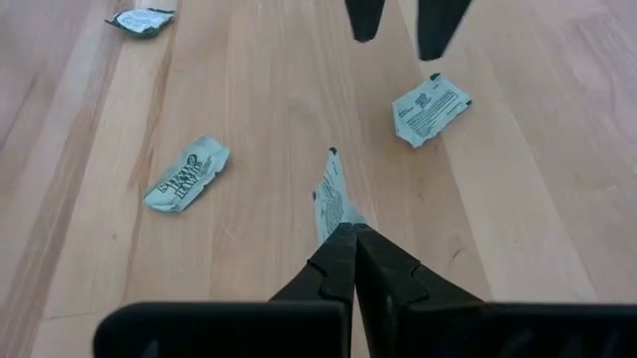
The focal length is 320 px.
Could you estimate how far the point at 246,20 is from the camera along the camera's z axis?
27.2 centimetres

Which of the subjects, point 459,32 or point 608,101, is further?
point 459,32

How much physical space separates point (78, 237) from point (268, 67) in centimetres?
17.0

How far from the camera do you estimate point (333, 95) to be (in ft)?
0.735

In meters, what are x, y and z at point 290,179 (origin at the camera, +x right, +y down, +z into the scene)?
(-0.018, -0.001, 0.198)

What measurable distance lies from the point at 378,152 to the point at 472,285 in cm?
9.0

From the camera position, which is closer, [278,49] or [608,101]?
[608,101]

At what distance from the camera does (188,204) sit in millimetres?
197

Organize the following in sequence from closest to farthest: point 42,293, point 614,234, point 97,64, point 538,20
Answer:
point 614,234
point 42,293
point 538,20
point 97,64

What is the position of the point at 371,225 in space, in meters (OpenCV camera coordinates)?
(0.029, 0.024, 0.179)

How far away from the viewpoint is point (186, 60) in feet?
0.847

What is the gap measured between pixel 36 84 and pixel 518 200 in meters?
0.367

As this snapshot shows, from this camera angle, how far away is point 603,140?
0.609ft

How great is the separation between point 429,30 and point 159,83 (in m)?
0.204

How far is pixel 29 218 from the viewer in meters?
0.207

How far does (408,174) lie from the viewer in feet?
0.626

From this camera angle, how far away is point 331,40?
0.249 meters

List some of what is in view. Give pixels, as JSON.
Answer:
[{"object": "sachet", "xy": [335, 213]}]
